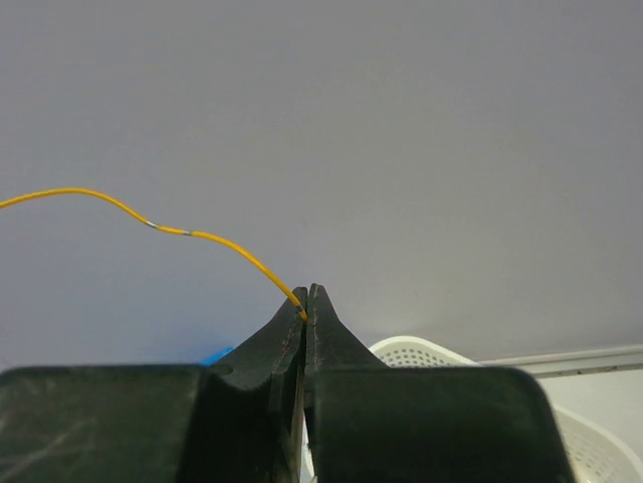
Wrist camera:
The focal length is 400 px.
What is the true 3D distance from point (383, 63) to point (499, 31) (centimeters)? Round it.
10 centimeters
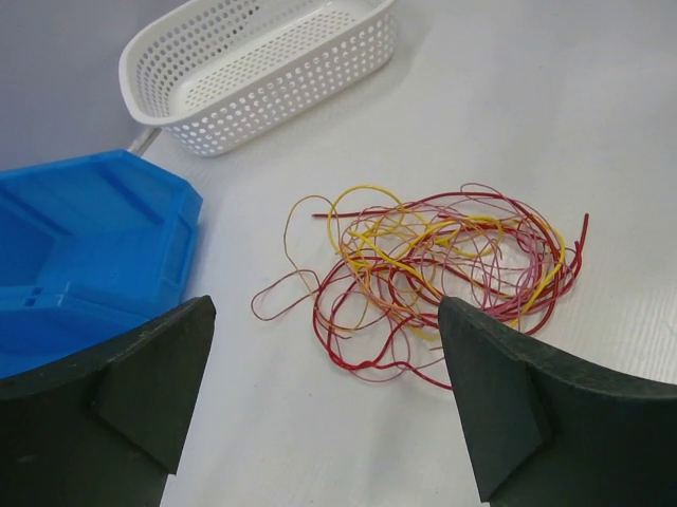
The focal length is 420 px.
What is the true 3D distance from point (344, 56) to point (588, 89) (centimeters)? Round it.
26 centimeters
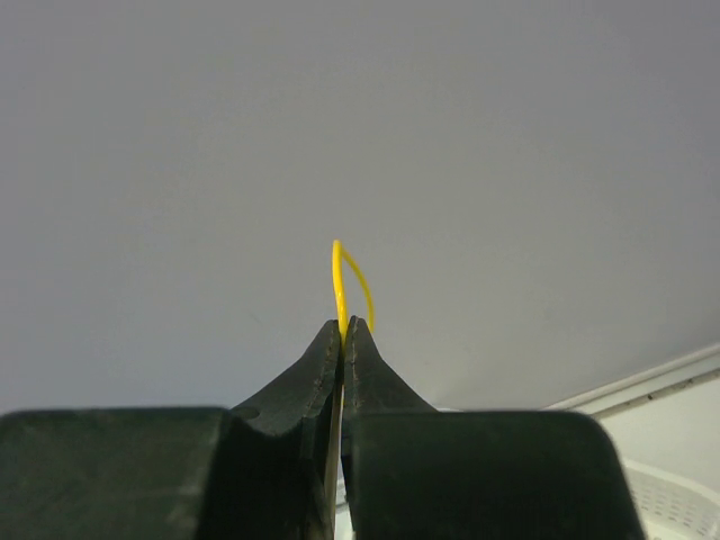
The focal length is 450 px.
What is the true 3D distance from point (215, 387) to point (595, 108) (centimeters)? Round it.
44 centimeters
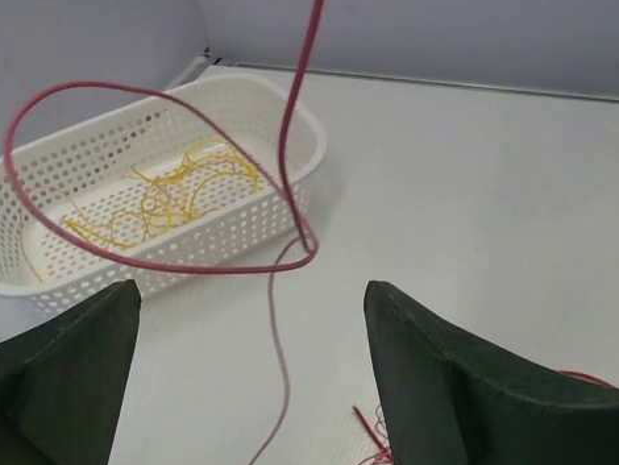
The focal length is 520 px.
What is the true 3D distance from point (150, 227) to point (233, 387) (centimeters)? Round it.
22 centimeters
